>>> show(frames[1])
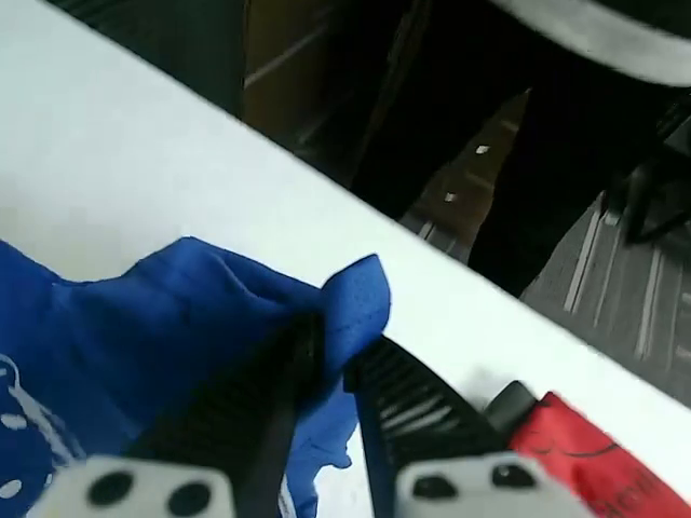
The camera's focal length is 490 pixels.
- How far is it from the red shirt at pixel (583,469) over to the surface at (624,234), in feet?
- around 5.1 ft
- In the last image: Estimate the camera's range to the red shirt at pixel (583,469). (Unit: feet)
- around 1.1 ft
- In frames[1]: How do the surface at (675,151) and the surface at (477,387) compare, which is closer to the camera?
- the surface at (477,387)
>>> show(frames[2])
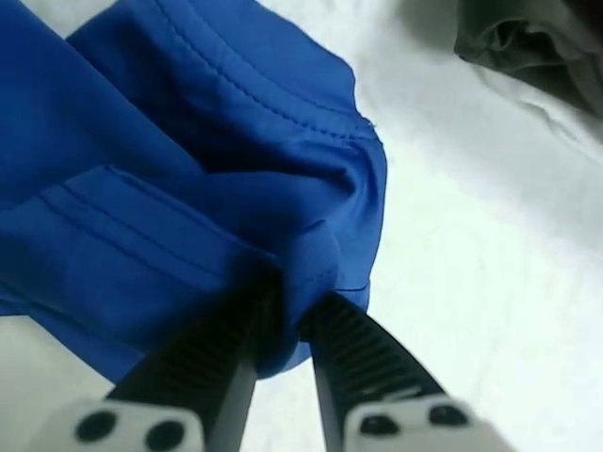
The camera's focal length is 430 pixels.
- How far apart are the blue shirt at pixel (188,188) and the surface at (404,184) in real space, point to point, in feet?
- around 0.3 ft
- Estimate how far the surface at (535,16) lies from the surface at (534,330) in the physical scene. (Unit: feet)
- around 0.4 ft
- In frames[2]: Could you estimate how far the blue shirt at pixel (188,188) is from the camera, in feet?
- around 0.5 ft
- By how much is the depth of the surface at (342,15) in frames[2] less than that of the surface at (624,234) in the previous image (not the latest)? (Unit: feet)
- 4.9 ft
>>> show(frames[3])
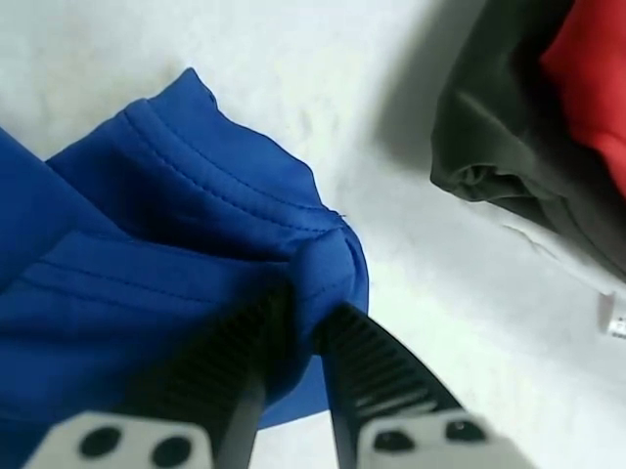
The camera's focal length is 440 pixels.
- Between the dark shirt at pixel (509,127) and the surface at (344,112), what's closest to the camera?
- the dark shirt at pixel (509,127)
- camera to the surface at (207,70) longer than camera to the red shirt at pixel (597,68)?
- yes
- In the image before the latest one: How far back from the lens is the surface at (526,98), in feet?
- around 0.5 ft
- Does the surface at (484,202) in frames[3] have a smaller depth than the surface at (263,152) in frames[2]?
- no
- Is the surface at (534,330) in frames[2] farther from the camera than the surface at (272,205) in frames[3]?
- yes
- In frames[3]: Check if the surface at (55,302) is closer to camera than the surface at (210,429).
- no
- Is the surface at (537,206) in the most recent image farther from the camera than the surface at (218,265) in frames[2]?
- yes
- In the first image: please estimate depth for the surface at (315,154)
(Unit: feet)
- around 4.9 ft
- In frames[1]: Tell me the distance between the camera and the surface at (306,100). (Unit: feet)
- around 4.9 ft
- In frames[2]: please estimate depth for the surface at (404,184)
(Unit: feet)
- around 0.6 ft
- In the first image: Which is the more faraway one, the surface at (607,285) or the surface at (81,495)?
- the surface at (607,285)
